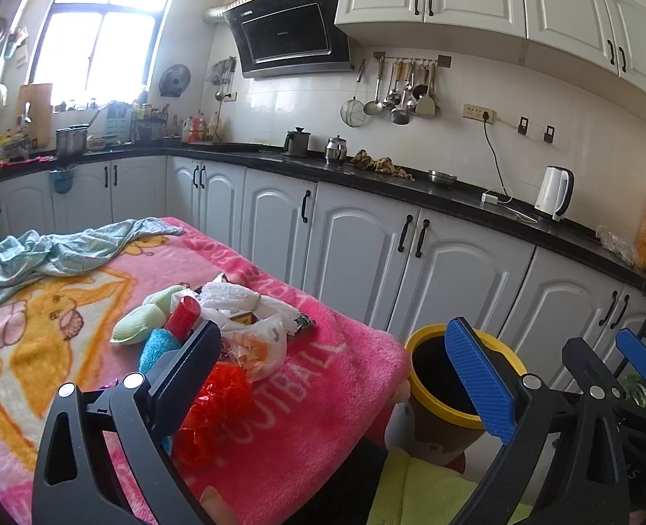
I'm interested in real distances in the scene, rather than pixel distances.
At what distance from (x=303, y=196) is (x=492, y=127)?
973 mm

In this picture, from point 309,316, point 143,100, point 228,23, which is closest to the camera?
point 309,316

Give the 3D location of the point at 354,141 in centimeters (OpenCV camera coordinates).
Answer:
(17.2, -67.5, 143.6)

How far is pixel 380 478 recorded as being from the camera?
0.241m

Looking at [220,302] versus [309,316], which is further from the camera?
[309,316]

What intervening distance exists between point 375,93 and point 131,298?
1.465 meters

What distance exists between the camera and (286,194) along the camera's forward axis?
42.92 inches

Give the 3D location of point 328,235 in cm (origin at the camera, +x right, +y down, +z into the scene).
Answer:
(1.9, -10.1, 103.7)

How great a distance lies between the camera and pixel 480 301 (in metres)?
0.786

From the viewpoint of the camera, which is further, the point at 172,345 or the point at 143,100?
the point at 143,100

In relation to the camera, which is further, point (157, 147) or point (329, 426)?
point (157, 147)

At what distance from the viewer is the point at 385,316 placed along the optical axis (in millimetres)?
999

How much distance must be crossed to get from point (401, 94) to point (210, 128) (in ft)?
4.935

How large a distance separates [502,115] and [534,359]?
1094 millimetres

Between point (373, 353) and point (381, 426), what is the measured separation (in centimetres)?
32.2

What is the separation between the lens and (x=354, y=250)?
3.258ft

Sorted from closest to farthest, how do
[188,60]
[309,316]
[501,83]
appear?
[309,316]
[501,83]
[188,60]

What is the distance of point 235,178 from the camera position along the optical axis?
4.045 ft

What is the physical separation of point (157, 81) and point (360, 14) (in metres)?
1.736

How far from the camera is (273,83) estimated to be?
63.49 inches

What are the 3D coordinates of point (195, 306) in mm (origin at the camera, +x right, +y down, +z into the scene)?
(-151, 53, 299)

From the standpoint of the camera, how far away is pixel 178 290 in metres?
0.358

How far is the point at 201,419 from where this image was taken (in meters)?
0.196
